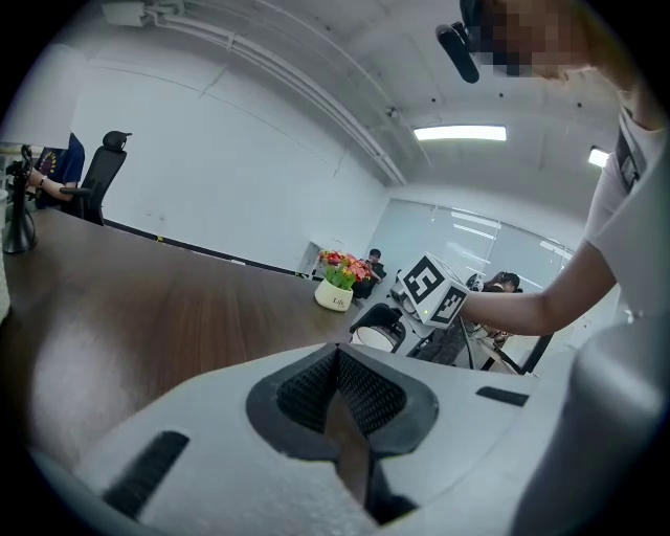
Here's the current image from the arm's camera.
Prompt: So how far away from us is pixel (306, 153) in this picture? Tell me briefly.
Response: 2.19 meters, roughly.

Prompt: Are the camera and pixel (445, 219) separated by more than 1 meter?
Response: Yes.

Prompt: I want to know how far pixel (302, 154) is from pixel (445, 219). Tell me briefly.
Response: approx 2.58 meters

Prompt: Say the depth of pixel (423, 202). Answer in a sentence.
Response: It's roughly 2.61 meters from the lens.

